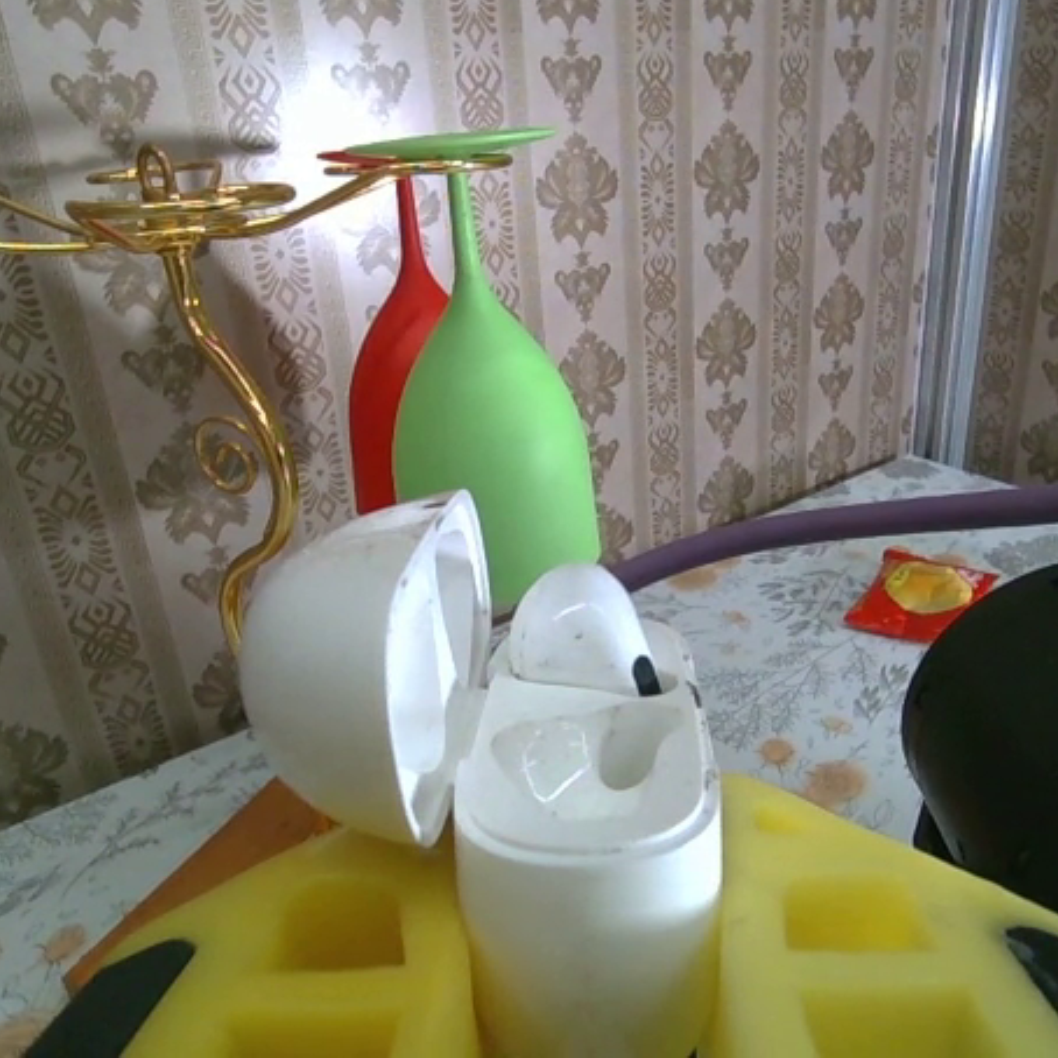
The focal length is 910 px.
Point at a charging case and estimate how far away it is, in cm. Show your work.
Pixel: (576, 779)
Endpoints: (342, 529), (709, 1003)
Apparent span = sqrt((709 - 342)**2 + (1003 - 529)**2) = 599 px
True span ~ 4.6 cm
Distance = focal length * true span / apparent span = 910 * 4.6 / 599 = 7.0 cm
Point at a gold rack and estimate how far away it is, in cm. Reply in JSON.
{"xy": [171, 220], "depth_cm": 30.9}
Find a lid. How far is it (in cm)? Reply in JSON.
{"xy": [369, 628], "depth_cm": 6.2}
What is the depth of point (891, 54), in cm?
76.4
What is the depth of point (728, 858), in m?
0.07
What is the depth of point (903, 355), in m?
0.90
